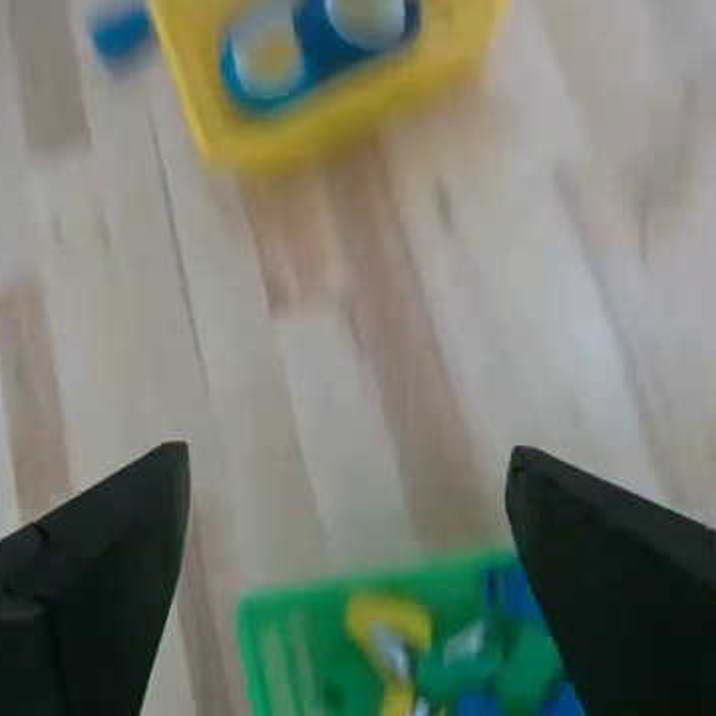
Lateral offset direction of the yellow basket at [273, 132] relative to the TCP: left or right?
Left!

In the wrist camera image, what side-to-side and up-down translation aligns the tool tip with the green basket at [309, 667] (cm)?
0.1cm left and 18.4cm down.

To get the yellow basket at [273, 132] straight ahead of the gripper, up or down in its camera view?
Up, in the image.

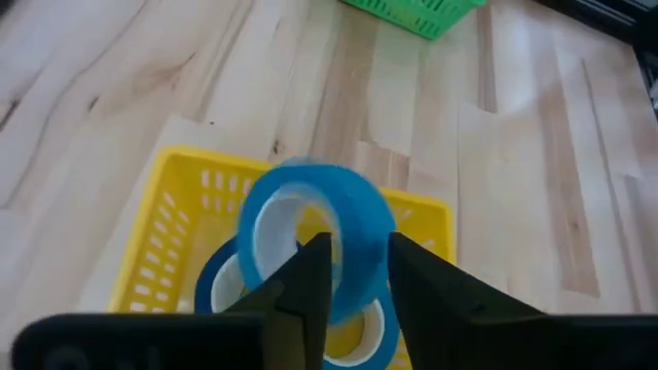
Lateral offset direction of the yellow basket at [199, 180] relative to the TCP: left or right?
Left!

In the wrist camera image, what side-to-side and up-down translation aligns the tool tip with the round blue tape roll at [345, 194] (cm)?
0.5cm left and 1.2cm up.

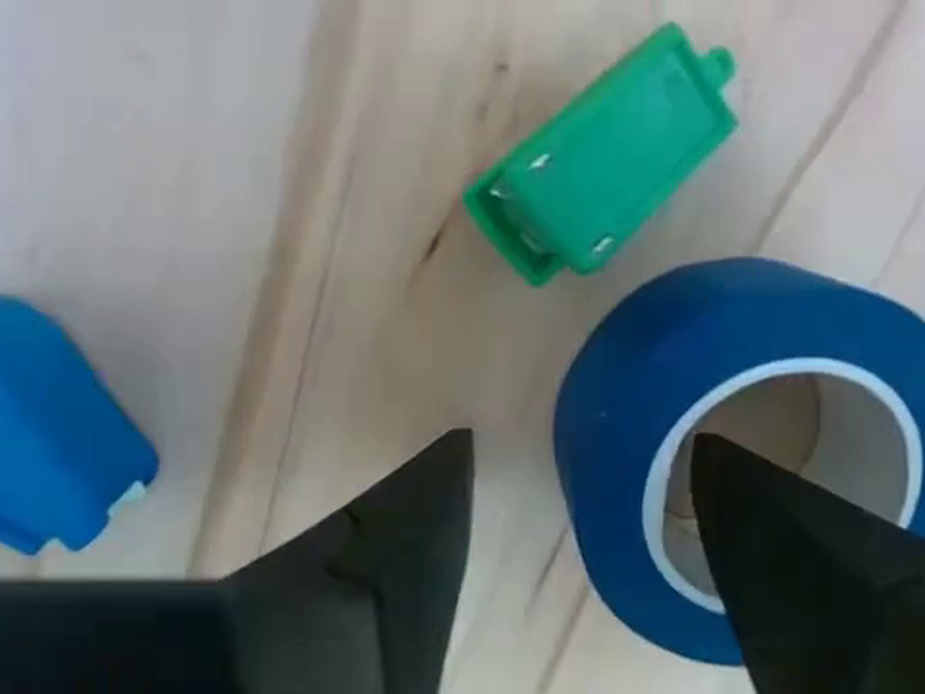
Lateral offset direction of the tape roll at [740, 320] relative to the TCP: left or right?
Right!

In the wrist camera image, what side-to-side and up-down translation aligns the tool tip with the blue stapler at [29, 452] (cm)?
7.8cm left and 1.3cm up.

